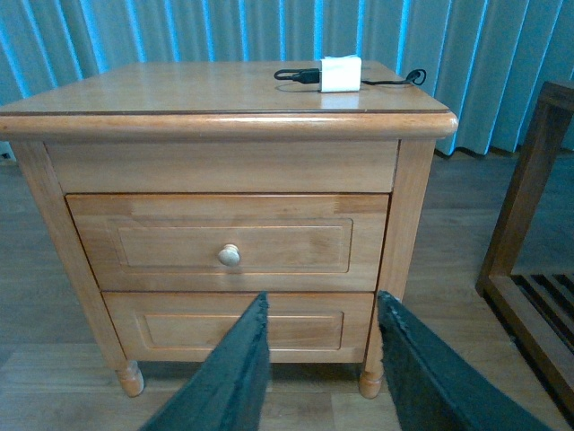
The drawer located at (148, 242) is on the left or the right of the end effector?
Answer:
Left.
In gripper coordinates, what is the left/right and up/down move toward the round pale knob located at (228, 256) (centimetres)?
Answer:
It's 8.1 centimetres to the left and 18.3 centimetres down.
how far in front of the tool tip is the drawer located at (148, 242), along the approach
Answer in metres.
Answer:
Around 0.292 metres to go.
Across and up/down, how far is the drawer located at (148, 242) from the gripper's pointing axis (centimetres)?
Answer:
To center the drawer located at (148, 242) on the tool axis, the gripper moves 18.2 centimetres to the left and 17.7 centimetres down.
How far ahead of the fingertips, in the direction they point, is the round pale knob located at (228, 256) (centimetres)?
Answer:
Something like 27.4 centimetres.
